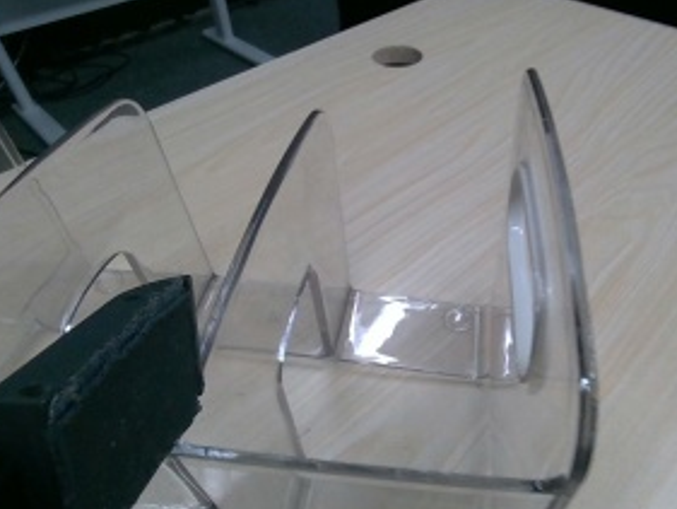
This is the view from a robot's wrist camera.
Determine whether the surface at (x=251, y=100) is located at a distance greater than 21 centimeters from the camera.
yes
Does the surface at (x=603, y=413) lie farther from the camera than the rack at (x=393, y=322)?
no
